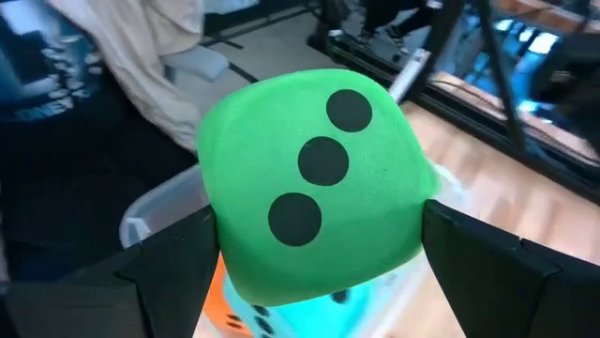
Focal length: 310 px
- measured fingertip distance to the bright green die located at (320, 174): 18 mm
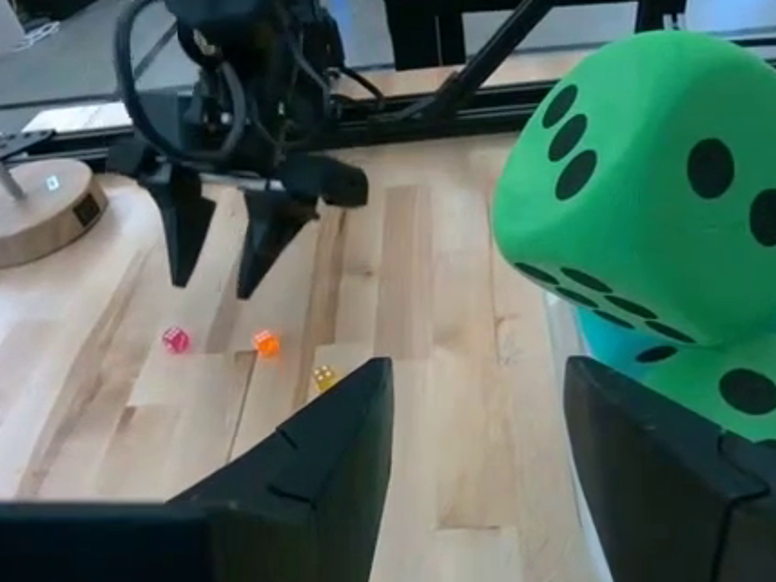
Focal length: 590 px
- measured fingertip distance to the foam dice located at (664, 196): 80 mm
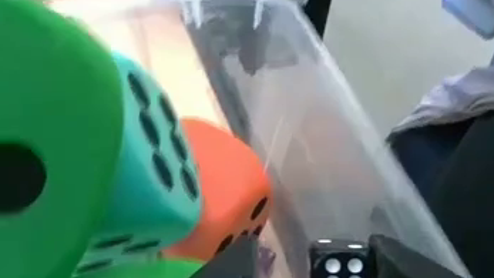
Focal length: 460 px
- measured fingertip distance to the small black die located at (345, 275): 11 mm
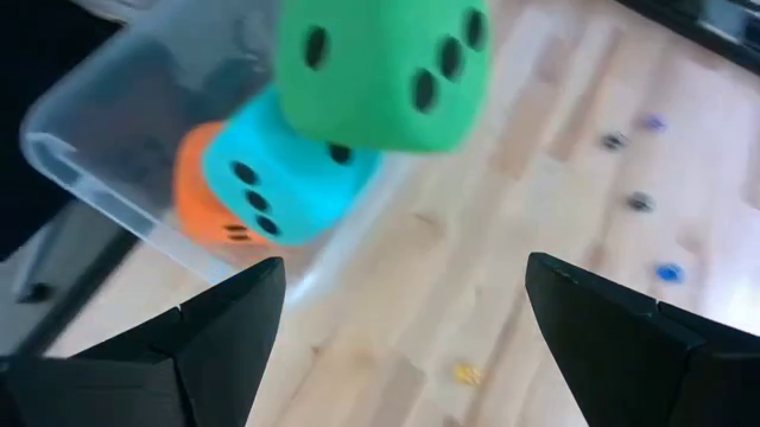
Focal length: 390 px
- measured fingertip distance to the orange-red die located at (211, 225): 236 mm
